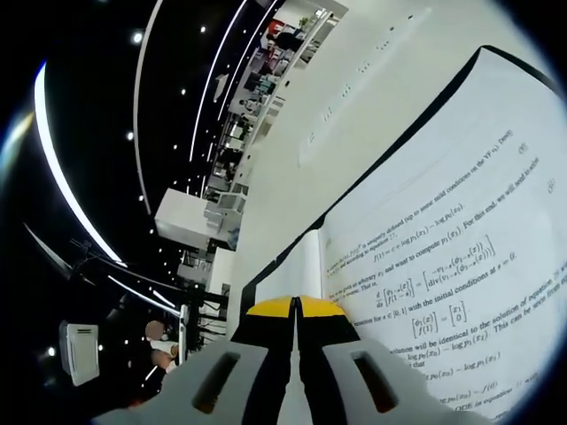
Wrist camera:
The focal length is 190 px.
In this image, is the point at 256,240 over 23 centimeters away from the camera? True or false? True
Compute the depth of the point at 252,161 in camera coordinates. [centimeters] Estimated at 238.9 centimeters.
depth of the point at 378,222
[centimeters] 8.9 centimeters, roughly.
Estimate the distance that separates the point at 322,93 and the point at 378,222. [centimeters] It comes to 29.0 centimeters.
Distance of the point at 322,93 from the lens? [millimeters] I'd estimate 276 millimeters.
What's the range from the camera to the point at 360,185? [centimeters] 11.3 centimeters or so.
